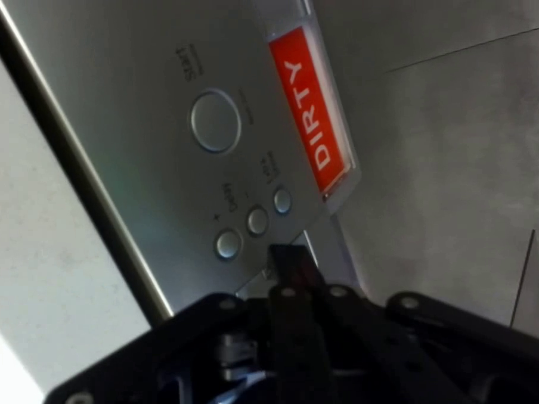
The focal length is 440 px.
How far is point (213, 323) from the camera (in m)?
0.111
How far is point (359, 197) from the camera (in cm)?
96.7
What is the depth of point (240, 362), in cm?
12.4
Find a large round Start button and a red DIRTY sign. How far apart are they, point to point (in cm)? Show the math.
Large round Start button: pixel (215, 121), depth ≈ 15.5 cm
Red DIRTY sign: pixel (310, 107), depth ≈ 21.0 cm
Gap across the image ≈ 5.0 cm
Depth gap = 21.0 − 15.5 = 5.5 cm
Total distance = √(gap across the image² + depth gap²) = √(5.0² + 5.5²) = 7.4 cm
